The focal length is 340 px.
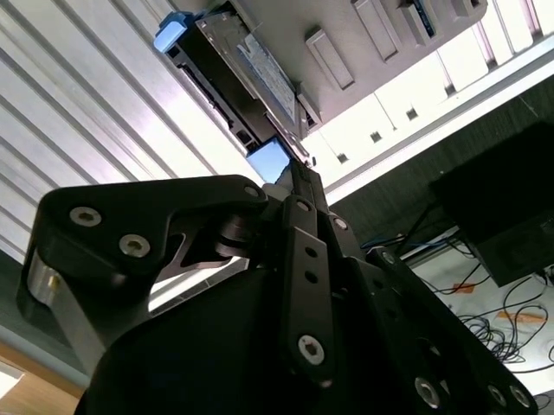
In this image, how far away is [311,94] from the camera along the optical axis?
31.8 centimetres

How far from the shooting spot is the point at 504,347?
150.8 cm

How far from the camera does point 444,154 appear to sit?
1198 mm

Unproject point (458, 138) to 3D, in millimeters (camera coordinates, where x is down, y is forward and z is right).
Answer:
(-229, 1167, 625)

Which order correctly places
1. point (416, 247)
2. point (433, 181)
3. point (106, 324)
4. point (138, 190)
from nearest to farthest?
point (106, 324) → point (138, 190) → point (416, 247) → point (433, 181)

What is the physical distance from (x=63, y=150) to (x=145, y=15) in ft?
0.554

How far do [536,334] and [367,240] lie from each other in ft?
2.781

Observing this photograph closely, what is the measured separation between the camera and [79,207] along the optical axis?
3.00 inches

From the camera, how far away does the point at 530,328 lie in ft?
4.728

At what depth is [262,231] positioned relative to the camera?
0.115 m

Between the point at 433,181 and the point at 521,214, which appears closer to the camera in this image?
the point at 521,214

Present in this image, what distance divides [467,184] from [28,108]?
1.232 m

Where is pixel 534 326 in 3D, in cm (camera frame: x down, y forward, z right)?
(51.4, 143.7, 109.6)

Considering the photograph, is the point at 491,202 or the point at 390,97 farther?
the point at 491,202

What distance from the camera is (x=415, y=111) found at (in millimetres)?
332

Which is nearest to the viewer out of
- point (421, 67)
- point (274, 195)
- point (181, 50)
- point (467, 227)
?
point (274, 195)

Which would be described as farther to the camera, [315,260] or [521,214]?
[521,214]

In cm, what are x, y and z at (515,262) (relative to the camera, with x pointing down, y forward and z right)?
(16.8, 99.8, 70.5)

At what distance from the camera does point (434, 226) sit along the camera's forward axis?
1346 millimetres

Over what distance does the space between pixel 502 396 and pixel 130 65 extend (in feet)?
1.150

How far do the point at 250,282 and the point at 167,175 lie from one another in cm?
32.0

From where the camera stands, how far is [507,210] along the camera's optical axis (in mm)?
983
